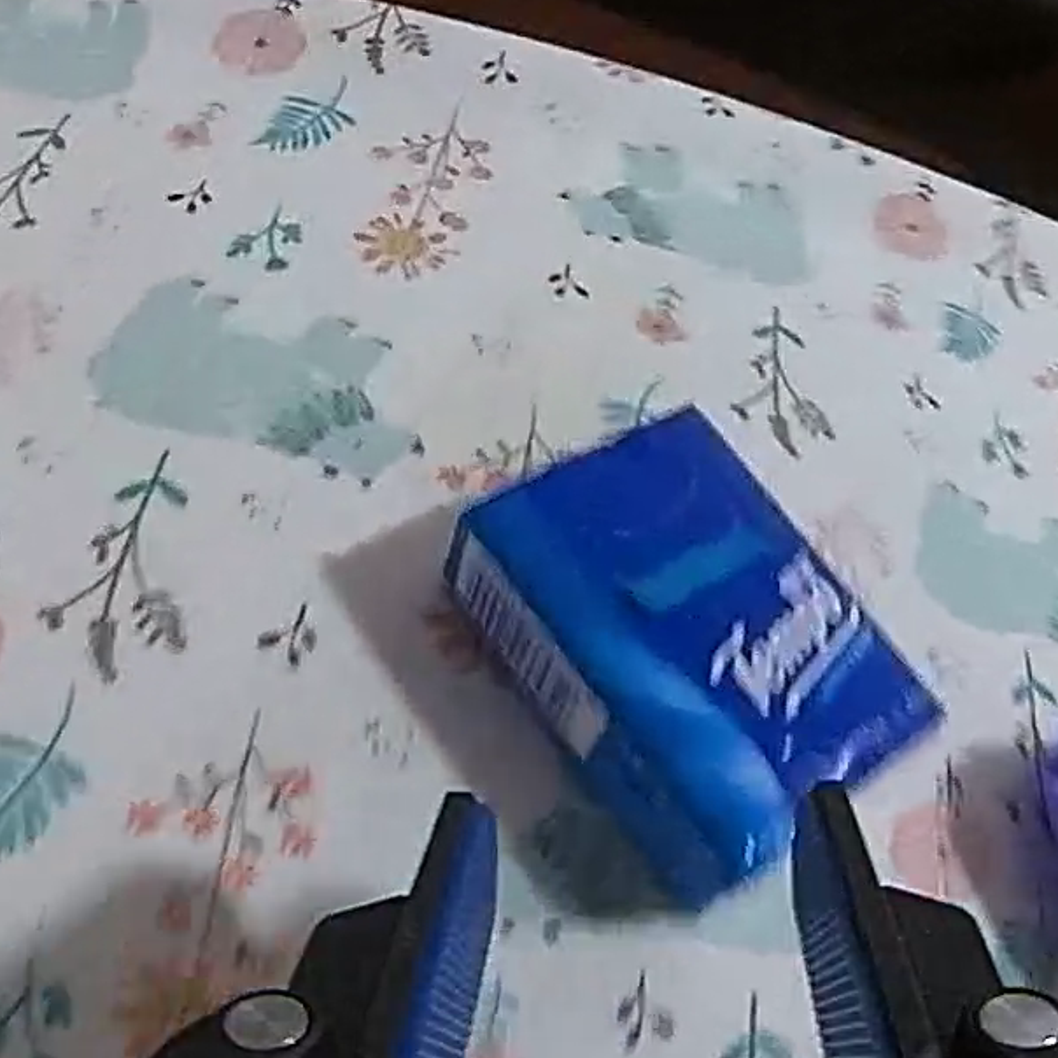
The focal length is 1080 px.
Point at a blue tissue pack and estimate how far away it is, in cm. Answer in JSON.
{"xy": [643, 594], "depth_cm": 16.6}
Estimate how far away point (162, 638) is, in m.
0.16
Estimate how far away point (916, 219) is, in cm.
29.2
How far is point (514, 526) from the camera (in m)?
0.17
